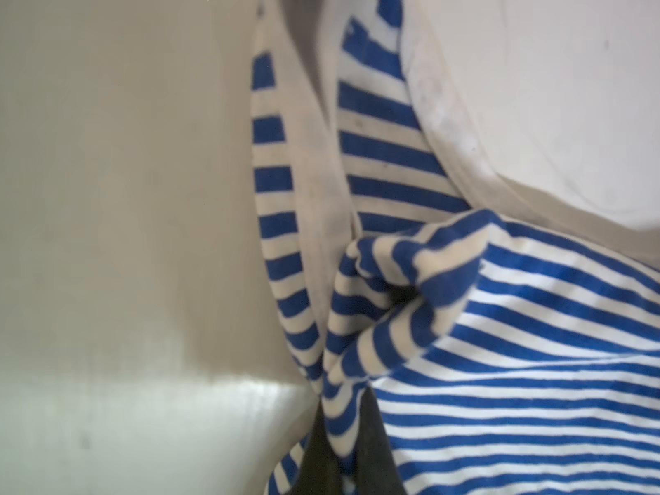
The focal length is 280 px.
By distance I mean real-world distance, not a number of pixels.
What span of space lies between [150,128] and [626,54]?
0.144 metres

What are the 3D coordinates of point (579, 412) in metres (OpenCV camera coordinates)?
(0.116, 0.071, 0.121)

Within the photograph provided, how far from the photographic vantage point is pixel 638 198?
0.337ft

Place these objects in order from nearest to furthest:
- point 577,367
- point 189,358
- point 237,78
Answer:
point 237,78 < point 189,358 < point 577,367

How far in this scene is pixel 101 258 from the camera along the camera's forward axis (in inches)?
2.86

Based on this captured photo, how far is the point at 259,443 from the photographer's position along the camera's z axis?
0.348 feet

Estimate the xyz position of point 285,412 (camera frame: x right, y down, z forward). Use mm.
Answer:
(-16, 57, 104)

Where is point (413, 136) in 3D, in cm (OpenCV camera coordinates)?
(2.6, -3.2, 8.3)

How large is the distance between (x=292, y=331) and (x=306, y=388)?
0.026 meters

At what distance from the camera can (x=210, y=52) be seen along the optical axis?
6.3cm

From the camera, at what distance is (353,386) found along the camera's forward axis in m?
0.079

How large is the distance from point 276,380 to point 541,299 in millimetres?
100

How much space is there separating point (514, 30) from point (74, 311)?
0.460 feet

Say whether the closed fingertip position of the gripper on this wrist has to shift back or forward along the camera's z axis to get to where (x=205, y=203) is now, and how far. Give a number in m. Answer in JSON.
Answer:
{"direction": "back", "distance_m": 0.020}

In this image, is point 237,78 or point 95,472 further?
point 95,472

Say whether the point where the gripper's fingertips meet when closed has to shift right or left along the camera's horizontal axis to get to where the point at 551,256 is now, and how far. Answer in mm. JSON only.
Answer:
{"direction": "right", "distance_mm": 74}

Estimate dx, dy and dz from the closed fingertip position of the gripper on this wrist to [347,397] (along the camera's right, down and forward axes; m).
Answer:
(0.000, -0.012, -0.017)

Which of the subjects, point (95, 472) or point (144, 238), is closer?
point (144, 238)

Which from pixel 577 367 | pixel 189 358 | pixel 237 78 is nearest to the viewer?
pixel 237 78

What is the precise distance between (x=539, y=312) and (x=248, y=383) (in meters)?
0.107

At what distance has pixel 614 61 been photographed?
84 millimetres

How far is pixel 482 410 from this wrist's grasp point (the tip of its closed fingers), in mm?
63

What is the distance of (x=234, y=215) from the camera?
0.077m

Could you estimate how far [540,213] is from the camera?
0.313ft

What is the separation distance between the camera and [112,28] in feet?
0.193

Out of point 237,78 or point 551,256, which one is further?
point 551,256

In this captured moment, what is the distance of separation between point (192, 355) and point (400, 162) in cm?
8.5
